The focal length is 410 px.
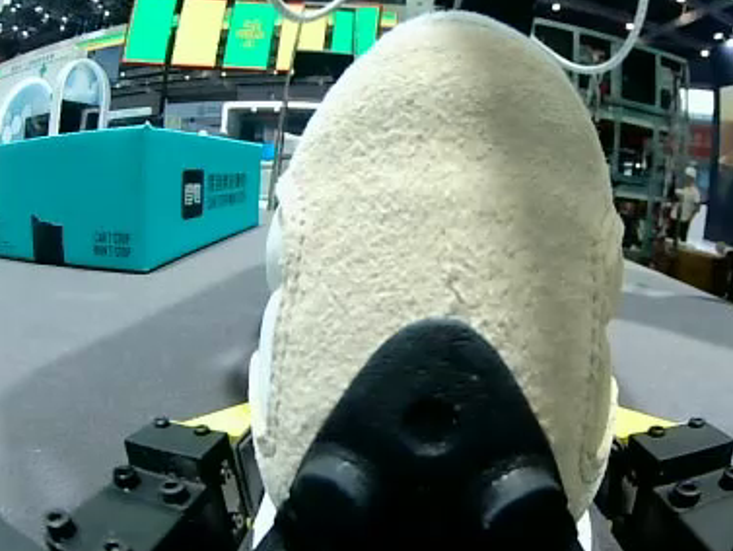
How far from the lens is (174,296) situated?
31.0 centimetres

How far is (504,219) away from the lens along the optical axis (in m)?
0.068

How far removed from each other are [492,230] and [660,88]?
2778 millimetres

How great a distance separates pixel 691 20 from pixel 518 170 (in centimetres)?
586.1

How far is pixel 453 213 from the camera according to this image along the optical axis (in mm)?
69

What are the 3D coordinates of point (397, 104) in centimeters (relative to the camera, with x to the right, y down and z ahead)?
(0.5, -3.3, 7.4)

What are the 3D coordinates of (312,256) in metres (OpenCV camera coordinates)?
(-0.010, -0.003, 0.074)

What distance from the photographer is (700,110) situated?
3.354 meters

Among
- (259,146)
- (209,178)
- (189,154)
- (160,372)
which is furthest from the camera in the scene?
(259,146)

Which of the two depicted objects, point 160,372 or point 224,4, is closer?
point 160,372

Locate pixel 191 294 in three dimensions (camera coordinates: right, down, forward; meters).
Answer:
(-0.145, 0.017, 0.318)

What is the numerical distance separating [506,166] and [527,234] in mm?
13

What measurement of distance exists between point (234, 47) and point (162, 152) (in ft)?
18.640

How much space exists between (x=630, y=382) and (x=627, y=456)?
145 millimetres

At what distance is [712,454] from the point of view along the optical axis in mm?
54

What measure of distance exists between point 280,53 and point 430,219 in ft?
18.908

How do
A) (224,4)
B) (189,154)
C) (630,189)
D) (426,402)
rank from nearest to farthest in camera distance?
1. (426,402)
2. (189,154)
3. (630,189)
4. (224,4)

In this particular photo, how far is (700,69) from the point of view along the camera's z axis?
3443 mm

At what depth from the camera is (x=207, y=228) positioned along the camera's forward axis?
0.499 m

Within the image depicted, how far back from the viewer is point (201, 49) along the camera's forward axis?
489.6 centimetres

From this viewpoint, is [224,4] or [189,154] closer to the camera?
[189,154]

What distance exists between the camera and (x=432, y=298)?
6.6 centimetres

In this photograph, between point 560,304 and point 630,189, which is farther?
point 630,189
